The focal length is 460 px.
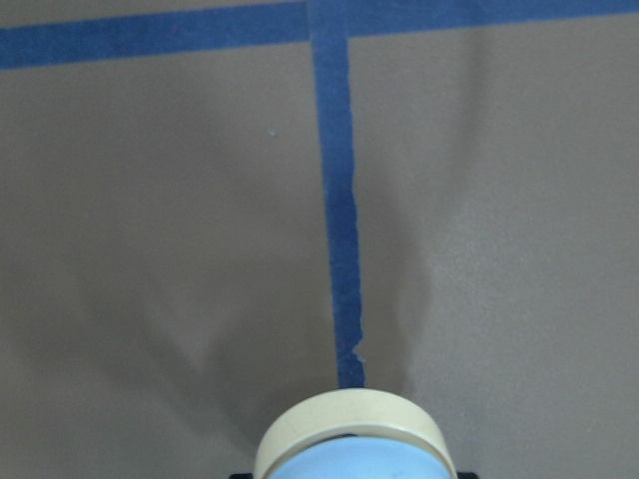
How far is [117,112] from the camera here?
0.132m

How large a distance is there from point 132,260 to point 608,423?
0.622 feet

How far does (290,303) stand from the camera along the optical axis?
15.8cm

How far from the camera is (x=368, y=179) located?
14.4 cm

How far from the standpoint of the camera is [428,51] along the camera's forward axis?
131 mm

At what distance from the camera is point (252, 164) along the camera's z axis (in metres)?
0.140

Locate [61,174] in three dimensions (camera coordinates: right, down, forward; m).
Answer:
(-0.077, -0.020, 0.138)

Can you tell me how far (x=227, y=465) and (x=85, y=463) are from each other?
0.053 meters

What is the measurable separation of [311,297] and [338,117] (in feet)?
0.198

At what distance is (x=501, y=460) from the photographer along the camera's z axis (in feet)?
0.610

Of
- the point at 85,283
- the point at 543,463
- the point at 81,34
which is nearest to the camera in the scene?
the point at 81,34

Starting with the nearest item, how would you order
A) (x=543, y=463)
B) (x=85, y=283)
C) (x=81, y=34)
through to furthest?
(x=81, y=34) → (x=85, y=283) → (x=543, y=463)

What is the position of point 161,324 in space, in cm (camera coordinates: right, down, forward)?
(-5.4, 2.8, 15.7)

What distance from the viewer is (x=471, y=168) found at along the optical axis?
0.474ft

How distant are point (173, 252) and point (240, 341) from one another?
3.9 centimetres

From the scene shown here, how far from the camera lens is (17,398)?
0.163 m

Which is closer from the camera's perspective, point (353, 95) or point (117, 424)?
point (353, 95)

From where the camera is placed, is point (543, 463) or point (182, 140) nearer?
point (182, 140)

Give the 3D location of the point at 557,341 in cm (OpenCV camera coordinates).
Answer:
(8.6, 3.6, 16.8)

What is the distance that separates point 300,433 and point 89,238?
87 millimetres

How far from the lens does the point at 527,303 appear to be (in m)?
0.162

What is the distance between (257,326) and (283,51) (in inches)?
3.49
